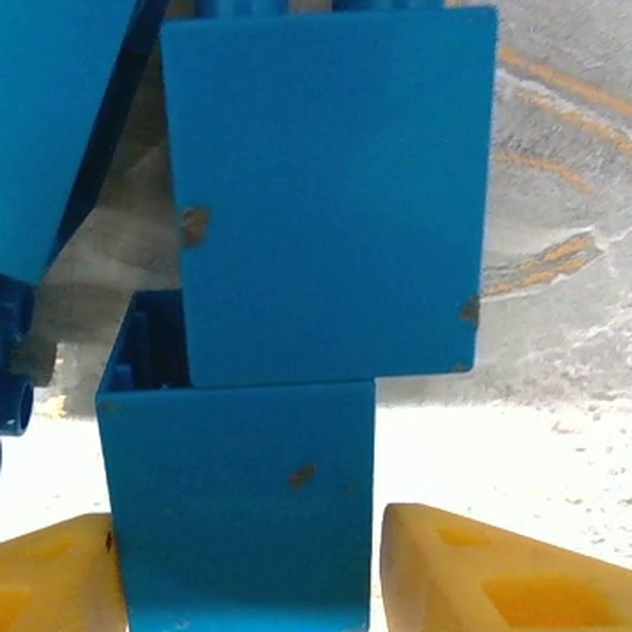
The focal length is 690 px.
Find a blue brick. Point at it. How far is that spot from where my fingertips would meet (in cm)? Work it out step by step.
Where the fingertips would meet: at (257, 542), depth ≈ 9.3 cm
Blue brick: at (239, 459), depth ≈ 7.9 cm
Ahead = object depth - fingertip depth = 7.9 - 9.3 = -1.4 cm
Right of the fingertips ≈ -0.2 cm
Down from the fingertips ≈ -1.5 cm
Distance = sqrt(ahead^2 + right^2 + down^2) = sqrt((-1.4)^2 + (-0.2)^2 + (-1.5)^2) = 2.1 cm
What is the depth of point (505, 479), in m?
0.120
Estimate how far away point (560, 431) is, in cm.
11.6
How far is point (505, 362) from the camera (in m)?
0.112
